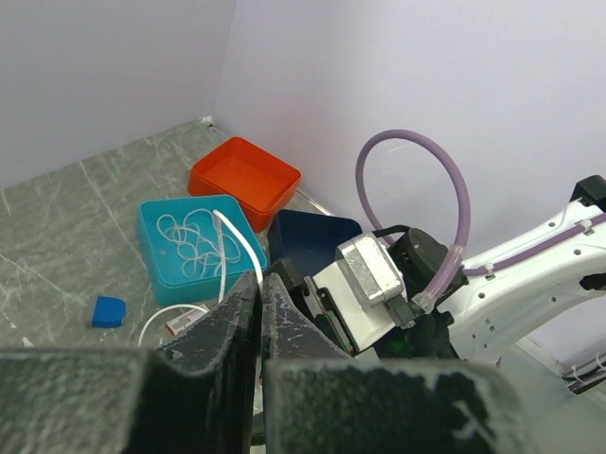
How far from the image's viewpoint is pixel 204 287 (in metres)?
0.64

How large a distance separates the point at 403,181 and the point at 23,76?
70.4 cm

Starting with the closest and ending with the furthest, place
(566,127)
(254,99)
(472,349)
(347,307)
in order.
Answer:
(347,307) → (472,349) → (566,127) → (254,99)

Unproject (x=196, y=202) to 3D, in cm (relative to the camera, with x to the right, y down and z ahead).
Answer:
(-19.9, -4.5, 75.4)

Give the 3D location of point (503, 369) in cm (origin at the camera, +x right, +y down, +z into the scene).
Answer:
(37.4, 26.7, 78.2)

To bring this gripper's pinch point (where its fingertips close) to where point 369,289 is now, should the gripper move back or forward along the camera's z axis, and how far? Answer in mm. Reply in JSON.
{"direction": "forward", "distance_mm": 126}

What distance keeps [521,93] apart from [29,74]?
78.2cm

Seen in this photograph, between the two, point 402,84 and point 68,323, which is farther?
point 402,84

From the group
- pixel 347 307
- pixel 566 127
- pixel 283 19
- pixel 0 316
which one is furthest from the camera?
pixel 283 19

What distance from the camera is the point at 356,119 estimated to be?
857 mm

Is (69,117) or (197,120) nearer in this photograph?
(69,117)

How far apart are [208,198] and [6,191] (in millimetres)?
350

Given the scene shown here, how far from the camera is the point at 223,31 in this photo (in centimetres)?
90.5

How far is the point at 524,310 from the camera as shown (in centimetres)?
46.0

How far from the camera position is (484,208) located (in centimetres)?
80.1

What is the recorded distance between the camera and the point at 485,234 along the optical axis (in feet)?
2.70

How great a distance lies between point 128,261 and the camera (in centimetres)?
66.7

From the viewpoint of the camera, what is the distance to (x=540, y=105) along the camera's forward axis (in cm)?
67.7

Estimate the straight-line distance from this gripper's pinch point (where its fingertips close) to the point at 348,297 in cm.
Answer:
15.6

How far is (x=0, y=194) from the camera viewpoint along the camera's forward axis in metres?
0.67

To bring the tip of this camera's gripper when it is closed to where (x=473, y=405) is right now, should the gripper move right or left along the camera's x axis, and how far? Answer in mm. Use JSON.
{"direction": "right", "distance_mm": 28}

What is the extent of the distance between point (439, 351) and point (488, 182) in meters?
0.50

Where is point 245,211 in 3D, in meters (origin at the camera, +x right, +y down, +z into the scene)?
(-0.112, -0.030, 0.790)

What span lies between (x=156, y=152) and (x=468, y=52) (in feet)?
2.10

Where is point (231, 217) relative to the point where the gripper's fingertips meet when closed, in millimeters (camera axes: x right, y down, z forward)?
(-124, -38, 636)

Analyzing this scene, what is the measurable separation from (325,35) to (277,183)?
325 millimetres

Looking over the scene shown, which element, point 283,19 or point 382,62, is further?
point 283,19
